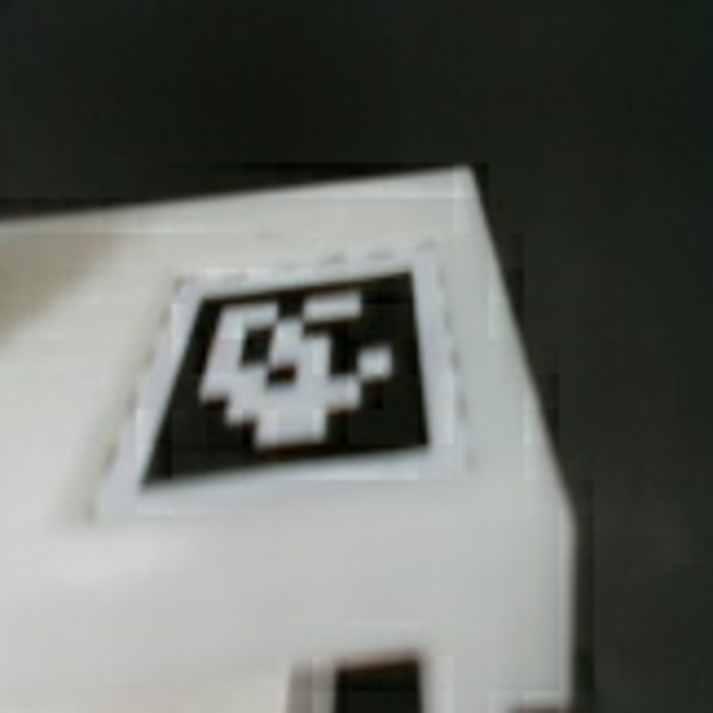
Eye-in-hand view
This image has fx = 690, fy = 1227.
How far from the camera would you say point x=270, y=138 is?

Estimated at 14.0 cm.

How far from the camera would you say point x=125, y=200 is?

Estimated at 14.3 cm.

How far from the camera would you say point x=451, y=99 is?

Estimated at 13.8 cm.

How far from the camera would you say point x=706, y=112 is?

Estimated at 13.9 cm.

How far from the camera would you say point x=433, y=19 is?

Estimated at 13.5 cm.

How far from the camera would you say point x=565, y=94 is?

Estimated at 13.8 cm.

